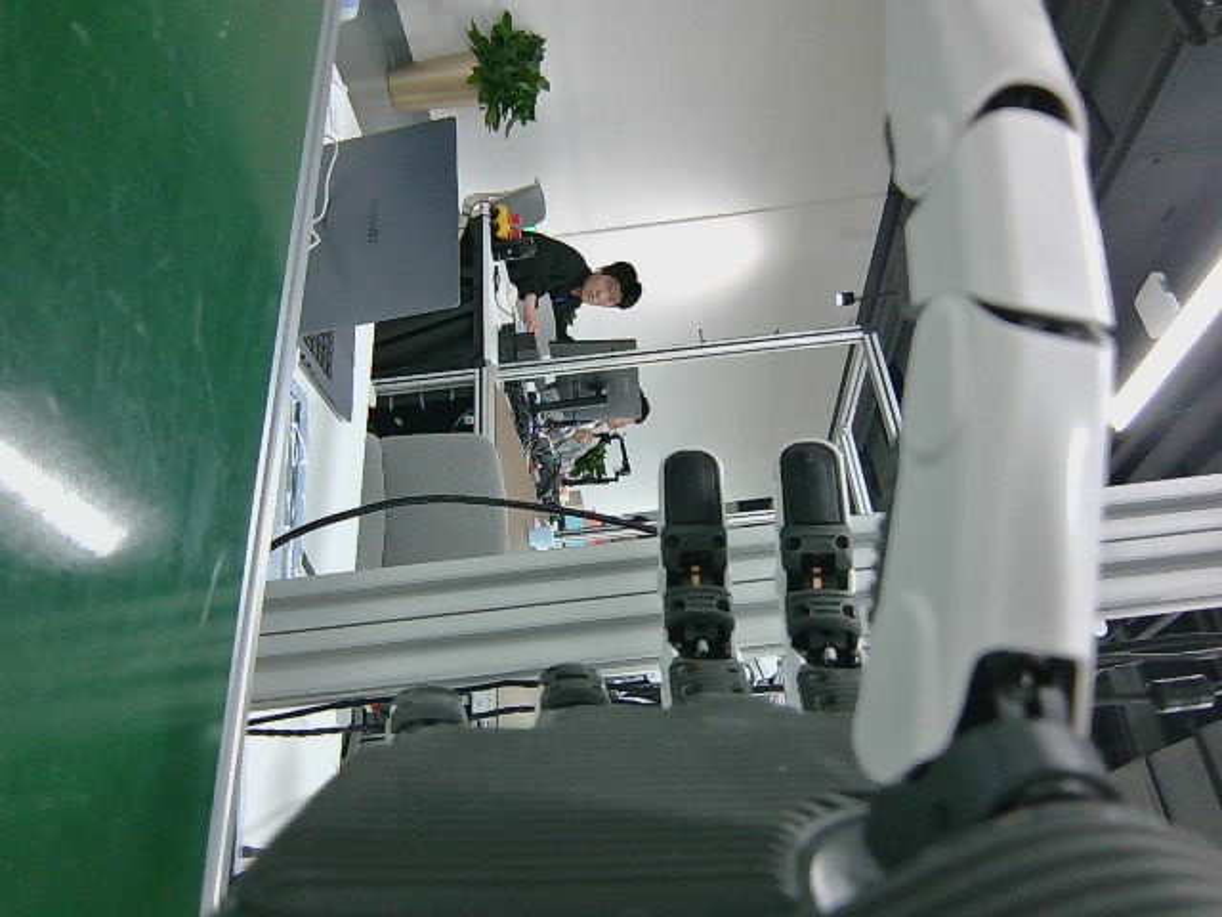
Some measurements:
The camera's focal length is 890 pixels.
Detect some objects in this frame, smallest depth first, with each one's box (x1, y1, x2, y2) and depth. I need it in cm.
fluorescent ceiling light: [0, 439, 128, 558]; 21.0 cm
gray laptop: [300, 118, 458, 420]; 110.5 cm

